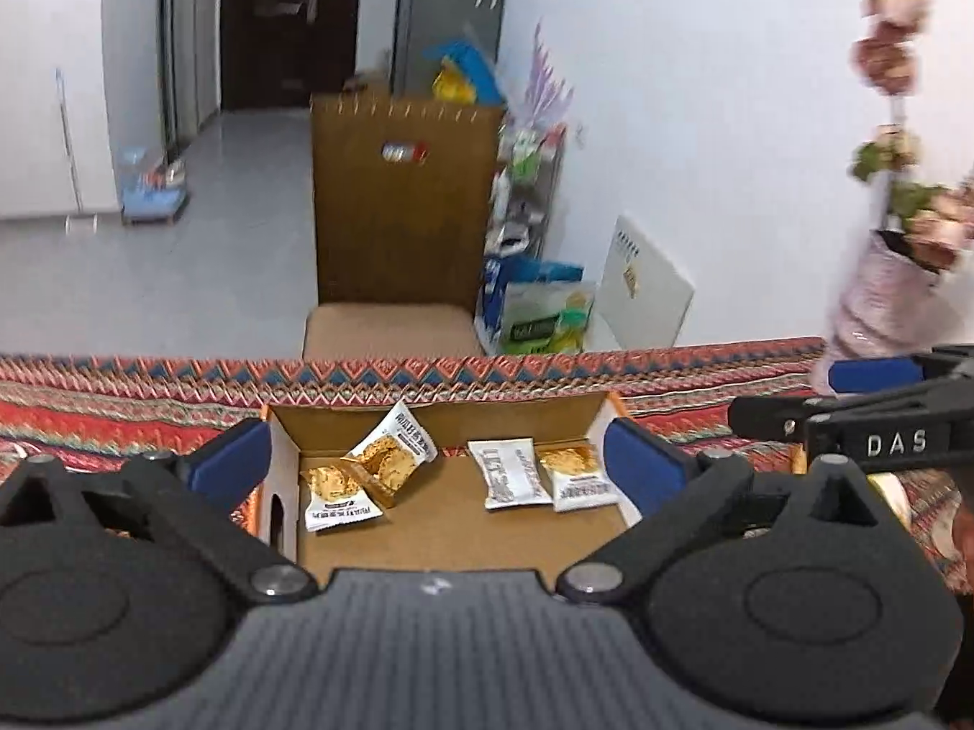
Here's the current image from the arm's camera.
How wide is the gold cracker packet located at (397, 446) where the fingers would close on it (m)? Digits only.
0.050
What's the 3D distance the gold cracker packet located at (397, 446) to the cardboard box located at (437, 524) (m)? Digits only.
0.078
